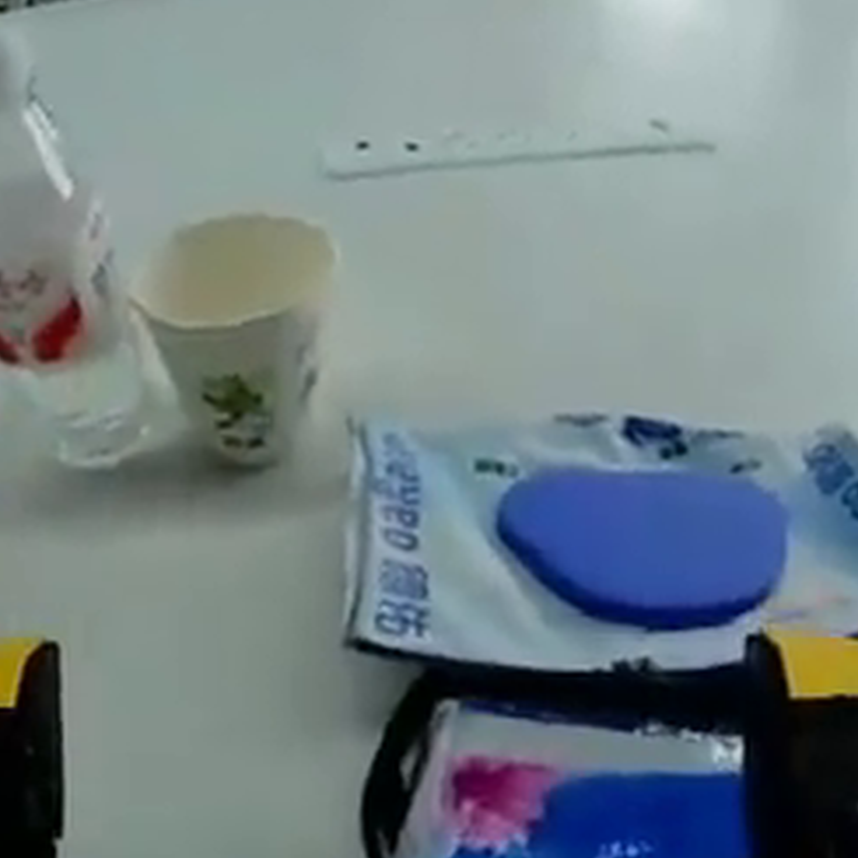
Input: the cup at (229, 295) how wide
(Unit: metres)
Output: 0.061
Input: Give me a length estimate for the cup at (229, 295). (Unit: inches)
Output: 3.5
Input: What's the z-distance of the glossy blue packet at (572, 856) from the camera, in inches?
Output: 5.8
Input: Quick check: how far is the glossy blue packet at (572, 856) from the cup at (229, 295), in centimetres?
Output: 22.6
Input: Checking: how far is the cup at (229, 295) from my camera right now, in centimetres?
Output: 28.2
